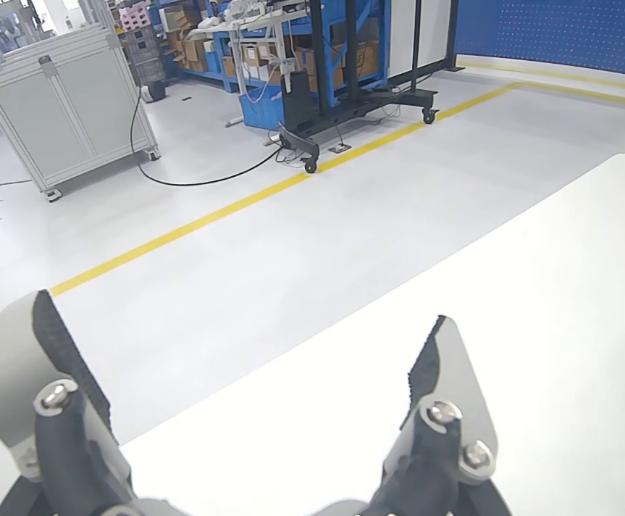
- How much farther off is the point at (114, 277) than the point at (111, 364)? Answer in a sentence.
- Along the optical axis, the point at (114, 277) is offset behind the point at (111, 364) by 0.42 m.
- How much farther off is the point at (497, 69) than the point at (299, 112)? Answer in a sentence.
- Along the optical axis, the point at (497, 69) is offset behind the point at (299, 112) by 1.06 m.
- How much farther off is the point at (390, 44) than the point at (416, 195)? Answer in a sentence.
- Along the optical axis, the point at (390, 44) is offset behind the point at (416, 195) by 1.19 m.
- Guess how far the point at (431, 234) is from the lens. Answer in a sentence.
- The distance from the camera to the point at (431, 234) is 1.60 m.
- Roughly how far is the point at (111, 364) from the point at (299, 112) in the actual scene? Answer in a sentence.
- The distance from the point at (111, 364) to the point at (299, 112) is 1.92 m.
- Straight-line distance, the point at (416, 195) to the point at (114, 277)? Answer in a sentence.
- Going straight from the point at (416, 195) to the point at (114, 277) covers 1.55 m.
